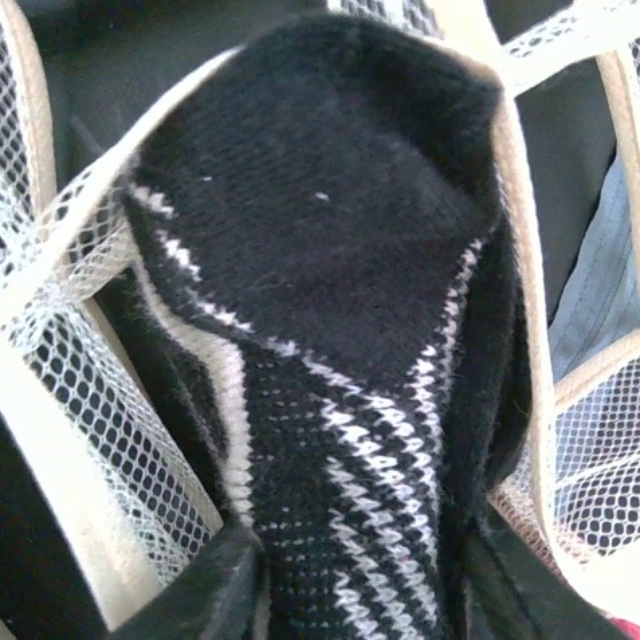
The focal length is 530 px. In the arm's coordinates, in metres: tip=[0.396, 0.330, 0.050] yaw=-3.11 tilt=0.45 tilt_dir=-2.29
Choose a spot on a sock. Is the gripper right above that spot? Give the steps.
Sock: at (317, 218)
Spot straight below the gripper: (365, 510)
Gap right in the picture: about -0.010 m
Gap up in the picture: about 0.051 m
Picture right, in the arm's axes = (cos(yaw), sin(yaw)) = (cos(-3.11), sin(-3.11)) = (-1.000, -0.032)
Picture up, in the arm's axes = (-sin(yaw), cos(yaw)) = (0.032, -1.000)
Move = gap right * picture right + gap up * picture up = -0.010 * (-1.000, -0.032) + 0.051 * (0.032, -1.000) = (0.012, -0.051) m
New position = tip + move = (0.396, 0.330) + (0.012, -0.051) = (0.408, 0.279) m
Length of the move = sqrt(0.012^2 + (-0.051)^2) = 0.052 m
Lined up (within 0.02 m)? 0.052 >= 0.02, so no
